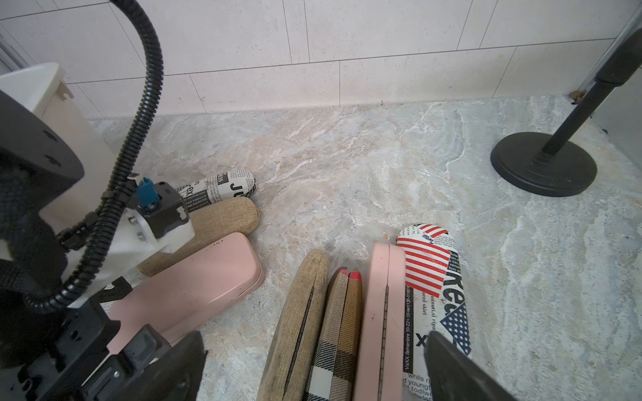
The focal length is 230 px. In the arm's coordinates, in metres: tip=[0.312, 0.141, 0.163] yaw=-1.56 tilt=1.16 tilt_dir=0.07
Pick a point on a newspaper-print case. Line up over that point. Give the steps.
Newspaper-print case: pixel (222, 183)
Going straight down, the gripper lands at: (329, 373)
Error right in the picture ~ -0.149 m
Error up in the picture ~ 0.221 m
Picture right, in the arm's axes = (cos(yaw), sin(yaw)) = (cos(-1.56), sin(-1.56)) = (0.011, -1.000)
Picture up, in the arm's axes = (-sin(yaw), cos(yaw)) = (1.000, 0.011)
Move = error right * picture right + error up * picture up = -0.149 * (0.011, -1.000) + 0.221 * (1.000, 0.011) = (0.219, 0.151) m
New position = tip + move = (0.312, 0.141) + (0.219, 0.151) = (0.531, 0.292) m
Distance to move = sqrt(0.219**2 + 0.151**2) = 0.266 m
Lined up already (within 0.02 m)? 0.266 >= 0.02, so no
